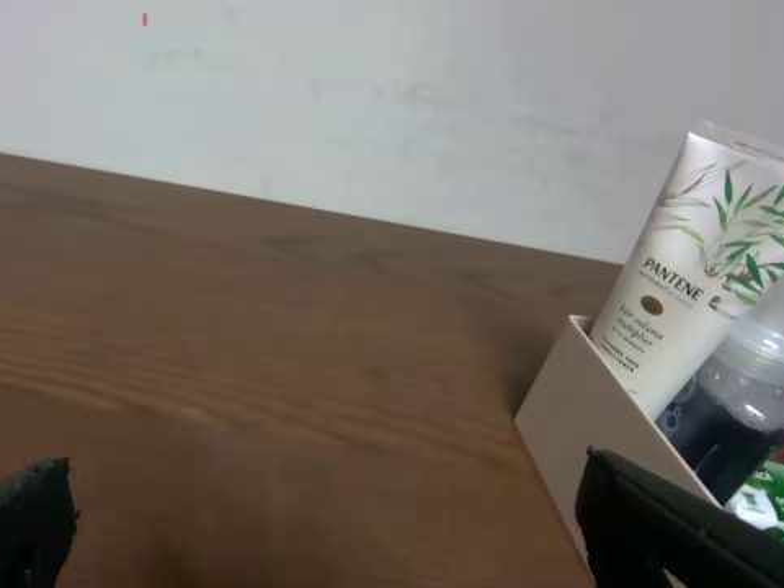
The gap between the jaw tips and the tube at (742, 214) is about 9.7 inches.
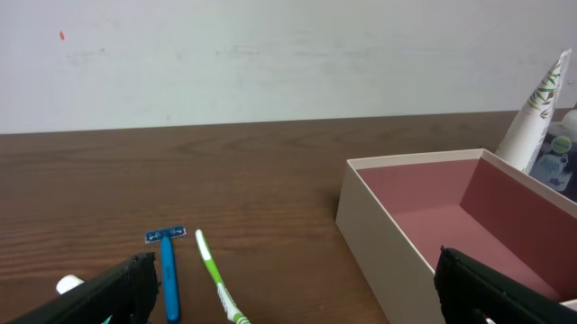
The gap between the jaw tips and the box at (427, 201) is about 13.6 inches.
